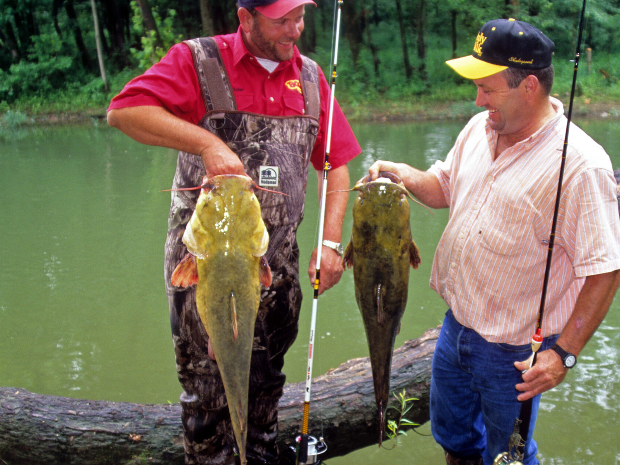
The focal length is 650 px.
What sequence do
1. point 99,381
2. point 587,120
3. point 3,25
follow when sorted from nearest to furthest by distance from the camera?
1. point 99,381
2. point 587,120
3. point 3,25

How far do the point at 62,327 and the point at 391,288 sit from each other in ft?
15.2

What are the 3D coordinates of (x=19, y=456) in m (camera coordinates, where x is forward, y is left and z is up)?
(3.32, 1.43, -1.10)

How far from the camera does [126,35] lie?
31.9 metres

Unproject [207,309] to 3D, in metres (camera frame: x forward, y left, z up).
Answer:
(2.35, 0.36, -0.27)

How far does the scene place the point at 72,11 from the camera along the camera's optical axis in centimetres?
3027

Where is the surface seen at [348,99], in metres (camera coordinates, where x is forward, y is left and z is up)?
(24.52, -1.45, 5.03)

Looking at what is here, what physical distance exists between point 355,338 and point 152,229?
13.9ft

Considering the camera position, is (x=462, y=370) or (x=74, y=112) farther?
(x=74, y=112)

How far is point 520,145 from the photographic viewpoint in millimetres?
2493

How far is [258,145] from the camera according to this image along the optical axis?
2.78m

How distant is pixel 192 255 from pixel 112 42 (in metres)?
30.6

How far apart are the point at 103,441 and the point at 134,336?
2847 mm

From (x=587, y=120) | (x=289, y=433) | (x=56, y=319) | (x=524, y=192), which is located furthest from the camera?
(x=587, y=120)

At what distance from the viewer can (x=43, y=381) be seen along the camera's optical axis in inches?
214

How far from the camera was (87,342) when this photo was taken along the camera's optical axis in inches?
239

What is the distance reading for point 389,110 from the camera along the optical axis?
2315 cm

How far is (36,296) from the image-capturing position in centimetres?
706

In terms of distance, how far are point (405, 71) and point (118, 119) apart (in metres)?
25.9

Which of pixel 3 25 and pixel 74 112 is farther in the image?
pixel 3 25

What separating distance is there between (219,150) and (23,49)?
31963 mm

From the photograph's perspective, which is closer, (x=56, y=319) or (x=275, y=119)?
(x=275, y=119)

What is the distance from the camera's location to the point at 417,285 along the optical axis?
716 centimetres
